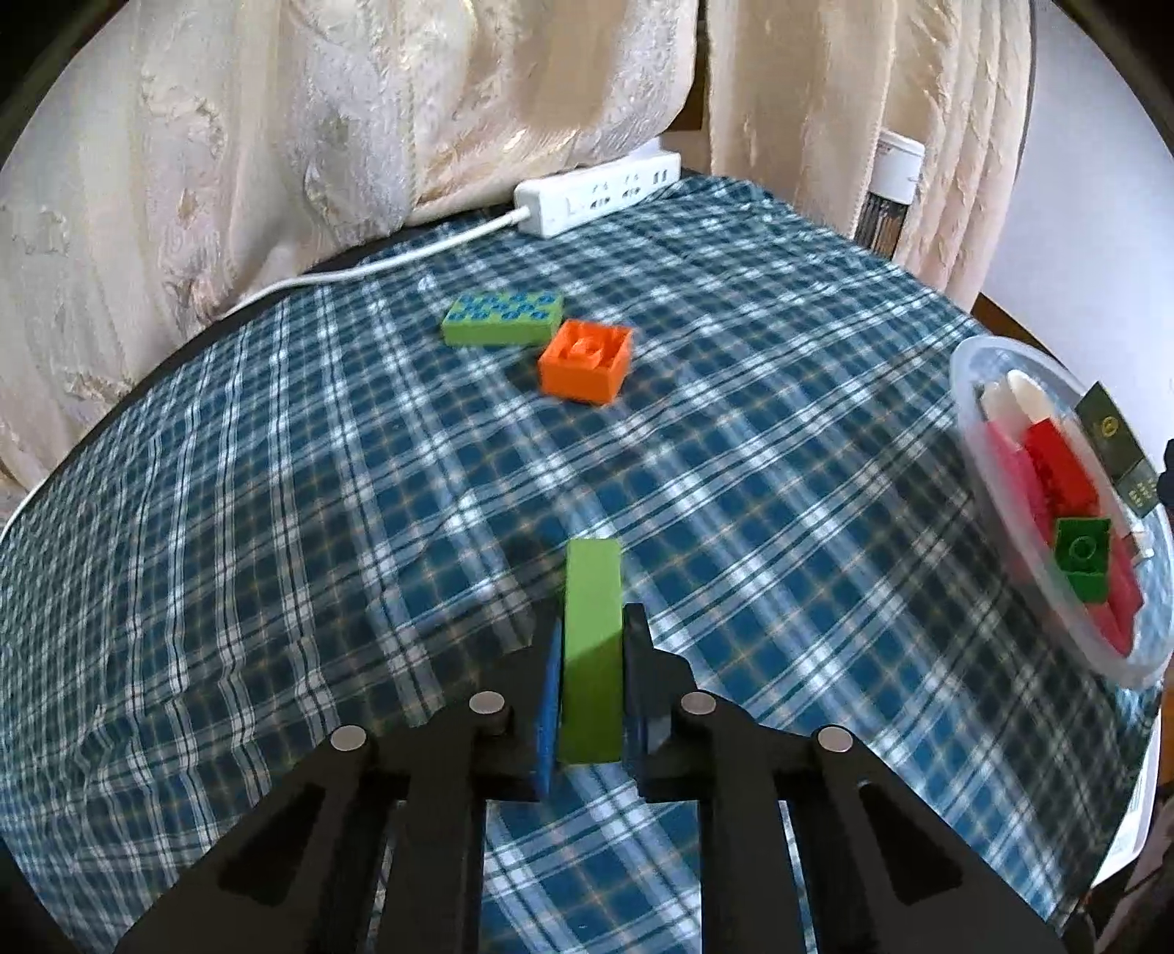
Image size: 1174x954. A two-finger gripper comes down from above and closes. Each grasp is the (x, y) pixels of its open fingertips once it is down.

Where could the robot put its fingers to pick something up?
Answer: [[533, 363], [647, 384]]

